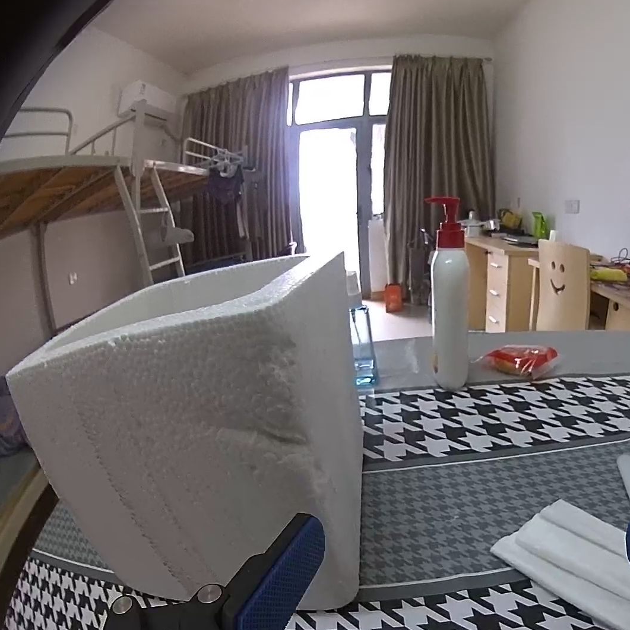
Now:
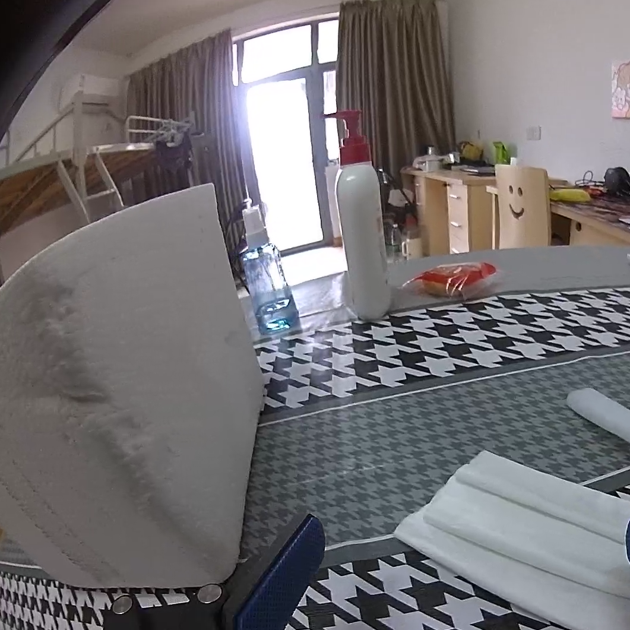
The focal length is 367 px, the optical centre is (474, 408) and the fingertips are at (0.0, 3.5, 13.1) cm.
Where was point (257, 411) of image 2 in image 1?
[361, 460]
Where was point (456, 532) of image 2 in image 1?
[539, 552]
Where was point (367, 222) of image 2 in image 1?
[461, 304]
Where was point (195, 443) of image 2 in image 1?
[342, 484]
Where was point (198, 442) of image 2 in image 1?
[343, 484]
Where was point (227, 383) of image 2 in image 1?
[351, 434]
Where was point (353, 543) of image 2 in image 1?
[465, 575]
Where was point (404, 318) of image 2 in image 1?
[480, 391]
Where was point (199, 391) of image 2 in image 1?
[342, 439]
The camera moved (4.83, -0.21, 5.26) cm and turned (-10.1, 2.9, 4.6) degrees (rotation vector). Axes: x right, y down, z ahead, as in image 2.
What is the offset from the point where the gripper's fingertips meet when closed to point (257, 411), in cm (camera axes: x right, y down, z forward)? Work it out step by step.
Same point in image 1: (361, 460)
Lens distortion: too large to triangulate
Estimated depth ≈ 22.0 cm
Right of the camera ≈ -14.9 cm
Down from the camera ≈ 0.2 cm
Offset = (right, down, depth) − fingertips = (-14.9, 0.2, 22.0) − (0.0, 3.5, 13.1) = (-14.9, -3.3, 8.9) cm
If I closed now, would that point be between the fingertips? no
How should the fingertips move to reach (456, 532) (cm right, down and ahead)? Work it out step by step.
Same point in image 1: (539, 552)
Lens distortion: too large to triangulate
Estimated depth ≈ 15.5 cm
Right of the camera ≈ -0.8 cm
Down from the camera ≈ 5.4 cm
Offset = (right, down, depth) − fingertips = (-0.8, 5.4, 15.5) − (0.0, 3.5, 13.1) = (-0.8, 1.9, 2.4) cm
If I closed now, would that point be between the fingertips? no
